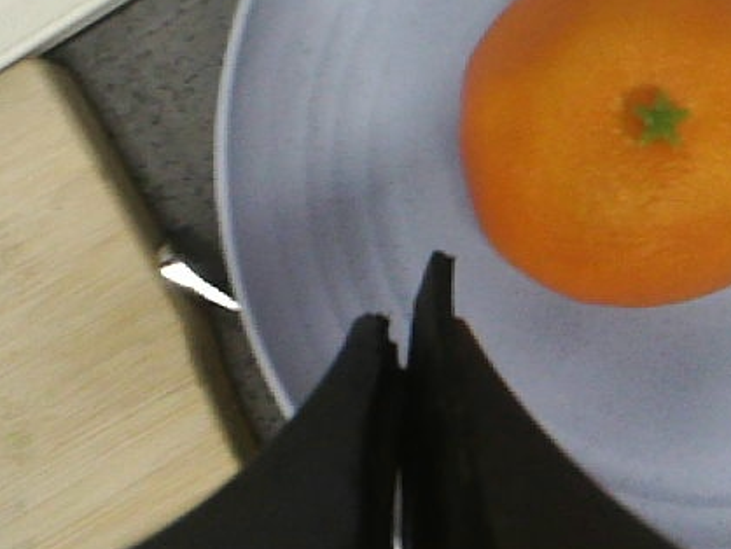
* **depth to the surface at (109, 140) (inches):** 9.3
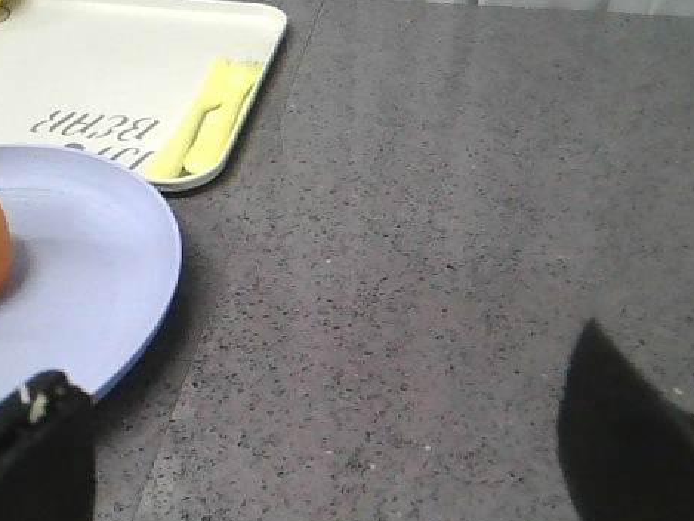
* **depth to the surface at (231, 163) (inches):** 18.7
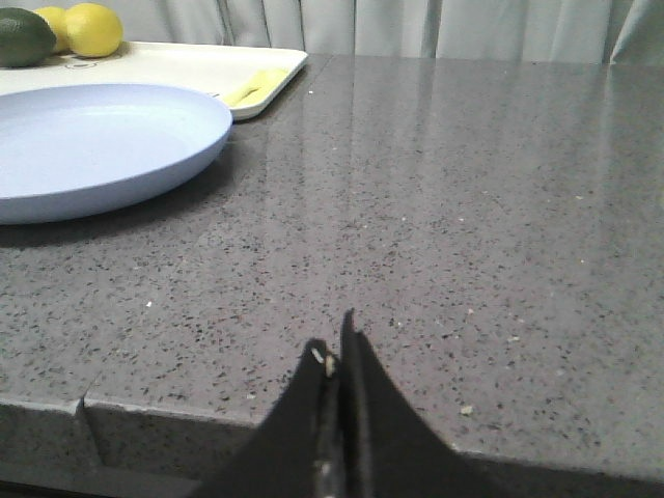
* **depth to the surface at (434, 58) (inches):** 27.9
